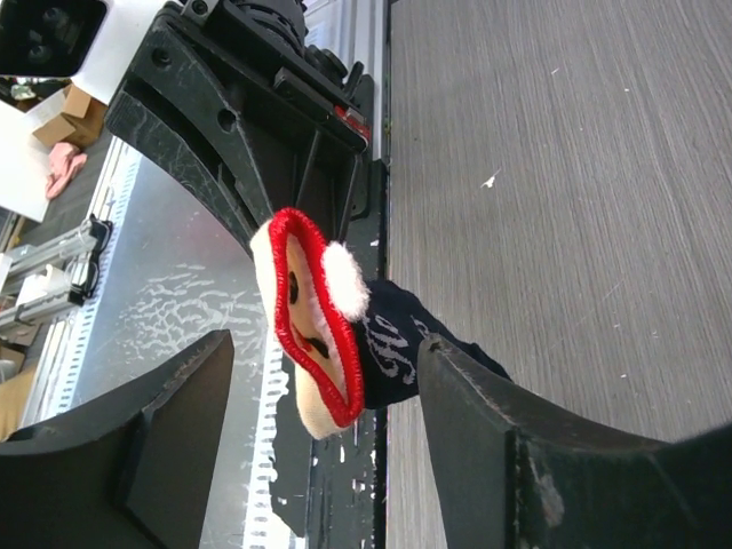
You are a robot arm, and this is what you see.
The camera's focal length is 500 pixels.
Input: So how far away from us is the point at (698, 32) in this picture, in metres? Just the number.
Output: 0.410
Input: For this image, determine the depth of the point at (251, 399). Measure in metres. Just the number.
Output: 0.478
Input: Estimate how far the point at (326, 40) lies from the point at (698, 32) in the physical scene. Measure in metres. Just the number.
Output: 0.433
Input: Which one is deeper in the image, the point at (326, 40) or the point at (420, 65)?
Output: point at (326, 40)
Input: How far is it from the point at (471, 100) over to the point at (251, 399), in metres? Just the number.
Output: 0.369
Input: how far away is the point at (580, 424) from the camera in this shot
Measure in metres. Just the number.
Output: 0.080
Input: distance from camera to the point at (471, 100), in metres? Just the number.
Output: 0.502
